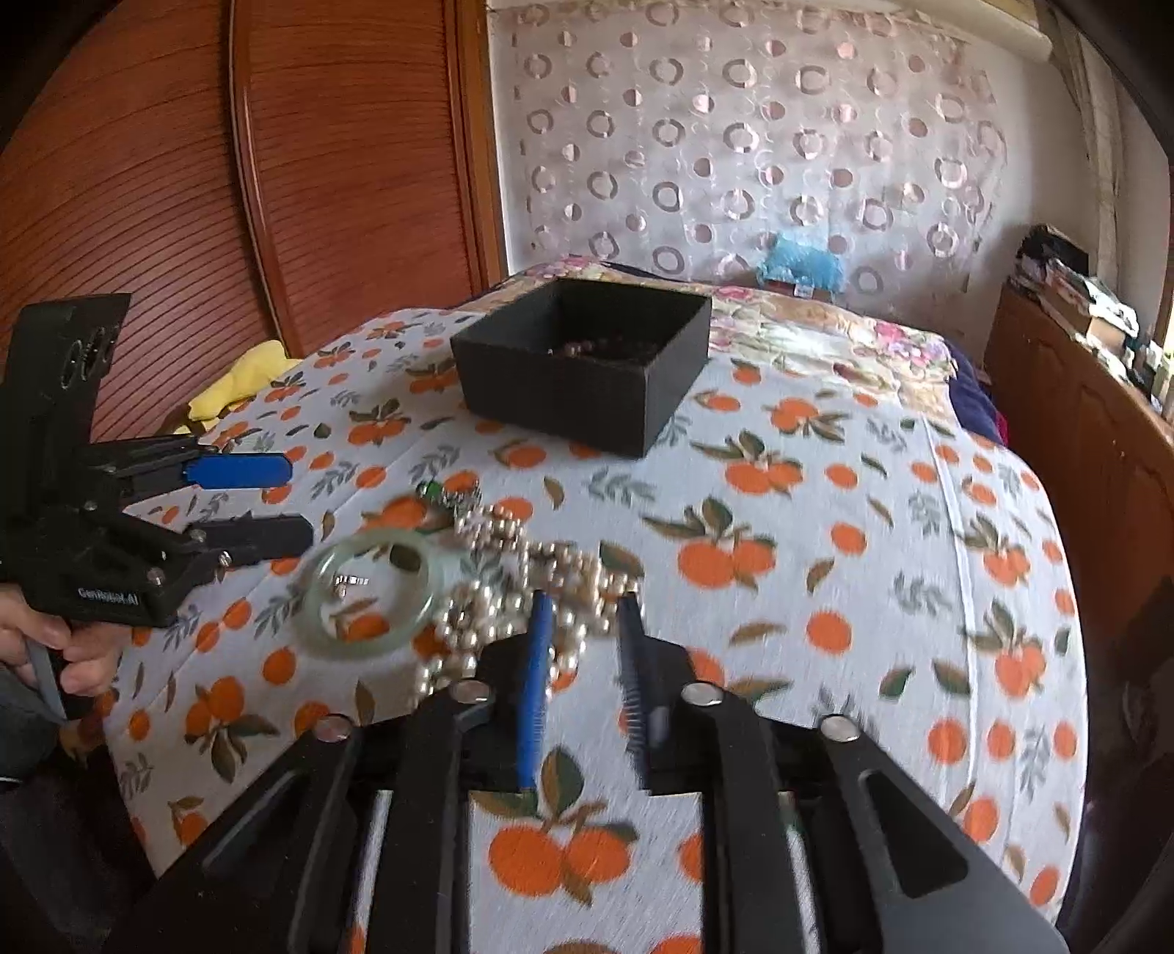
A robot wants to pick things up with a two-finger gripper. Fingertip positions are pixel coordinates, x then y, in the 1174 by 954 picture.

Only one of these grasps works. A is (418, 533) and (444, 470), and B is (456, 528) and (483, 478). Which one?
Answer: A

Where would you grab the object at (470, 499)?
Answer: [[423, 539], [460, 464]]

